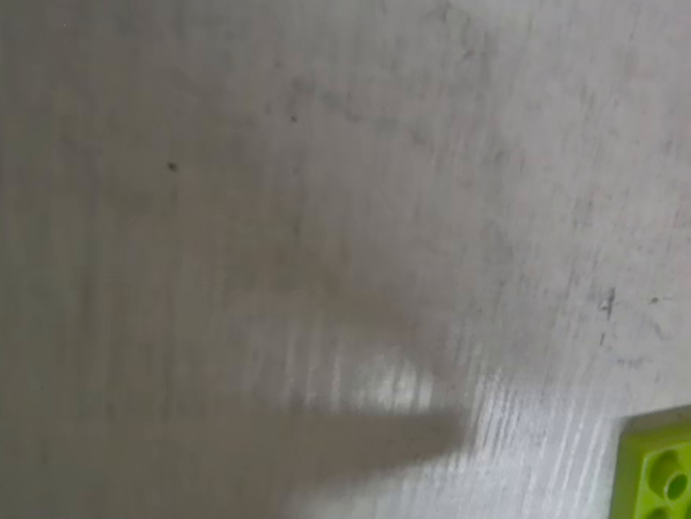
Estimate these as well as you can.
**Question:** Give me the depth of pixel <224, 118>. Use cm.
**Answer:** 9.0 cm.

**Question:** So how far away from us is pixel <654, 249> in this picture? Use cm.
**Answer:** 10.9 cm.

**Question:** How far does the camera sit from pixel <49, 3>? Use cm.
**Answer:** 8.4 cm.

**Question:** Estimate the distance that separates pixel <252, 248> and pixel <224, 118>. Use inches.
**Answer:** 0.7 in.

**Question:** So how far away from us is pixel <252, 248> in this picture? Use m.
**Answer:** 0.094 m.

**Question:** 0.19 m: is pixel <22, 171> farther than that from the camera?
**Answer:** Nope.

